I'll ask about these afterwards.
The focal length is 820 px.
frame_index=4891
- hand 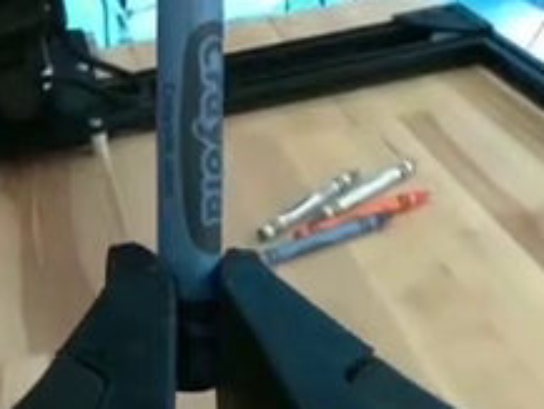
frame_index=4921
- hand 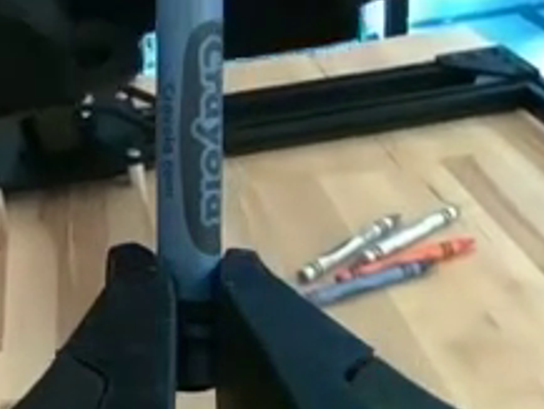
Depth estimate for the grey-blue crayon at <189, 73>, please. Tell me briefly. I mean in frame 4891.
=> The grey-blue crayon at <189, 73> is at a depth of 99mm.
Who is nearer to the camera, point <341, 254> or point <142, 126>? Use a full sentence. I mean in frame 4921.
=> Comparing how far point <341, 254> and point <142, 126> are from the camera, the nearer is point <341, 254>.
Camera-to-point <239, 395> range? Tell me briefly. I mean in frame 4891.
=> The z-distance from the camera to point <239, 395> is 84mm.
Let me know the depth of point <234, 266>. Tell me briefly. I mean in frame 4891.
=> In camera coordinates, point <234, 266> has a depth of 100mm.
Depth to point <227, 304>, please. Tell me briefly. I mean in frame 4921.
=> The camera's distance to point <227, 304> comes out to 90mm.
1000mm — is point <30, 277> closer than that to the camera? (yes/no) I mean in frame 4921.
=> Yes
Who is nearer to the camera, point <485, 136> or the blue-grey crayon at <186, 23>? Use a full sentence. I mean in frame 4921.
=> Measured from the camera, the closer of point <485, 136> and the blue-grey crayon at <186, 23> is the blue-grey crayon at <186, 23>.
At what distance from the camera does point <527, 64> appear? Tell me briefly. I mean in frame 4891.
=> Measured from the camera, point <527, 64> is 636mm away.
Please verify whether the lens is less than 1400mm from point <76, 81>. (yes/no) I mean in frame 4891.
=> Yes
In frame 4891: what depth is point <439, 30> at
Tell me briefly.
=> Point <439, 30> sits 694mm from the camera.
